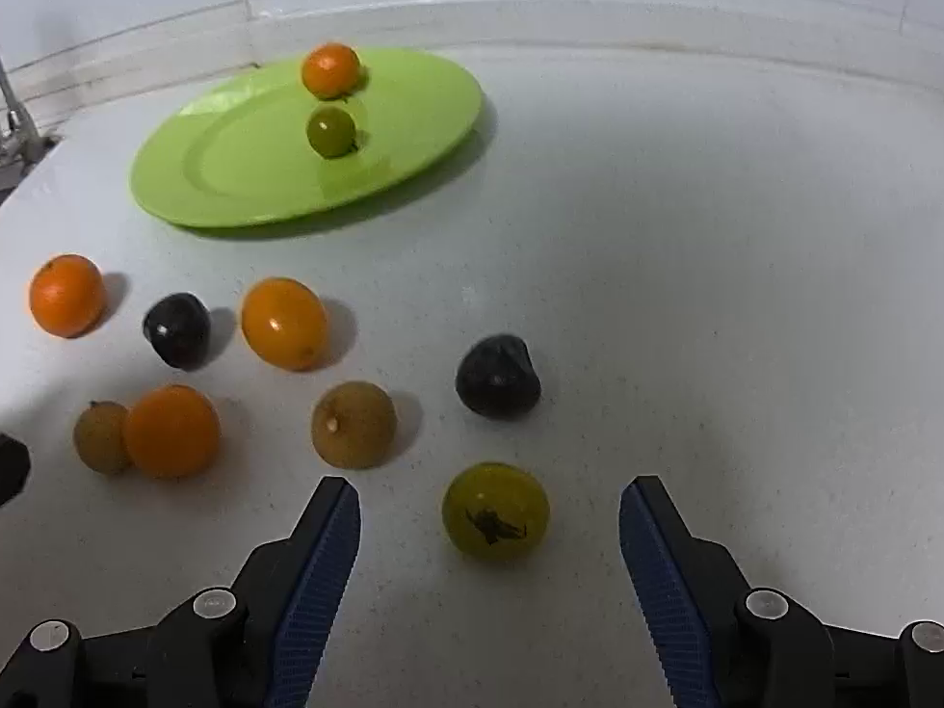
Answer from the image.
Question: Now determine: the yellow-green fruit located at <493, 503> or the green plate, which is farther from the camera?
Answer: green plate

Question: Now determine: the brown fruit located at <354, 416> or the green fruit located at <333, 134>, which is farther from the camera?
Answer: green fruit

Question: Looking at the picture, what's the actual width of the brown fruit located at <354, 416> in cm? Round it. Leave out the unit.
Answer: 3

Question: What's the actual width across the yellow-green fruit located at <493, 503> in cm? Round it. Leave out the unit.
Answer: 3

